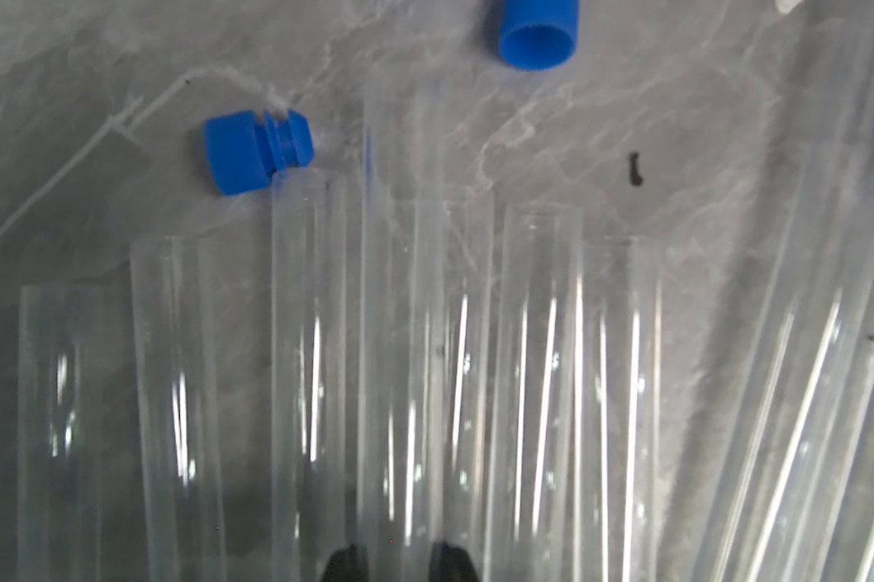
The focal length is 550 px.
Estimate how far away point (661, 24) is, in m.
0.120
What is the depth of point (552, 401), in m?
0.116
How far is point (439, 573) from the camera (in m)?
0.085
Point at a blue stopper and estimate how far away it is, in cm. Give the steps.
Position in the image: (543, 0)
Endpoints: (505, 3), (579, 13)
Apparent size = √((579 − 505)² + (13 − 3)²) = 75 px
Actual size ≈ 1.5 cm
Depth = focal length × actual size ÷ apparent size = 550 × 1.5 ÷ 75 = 11.0 cm
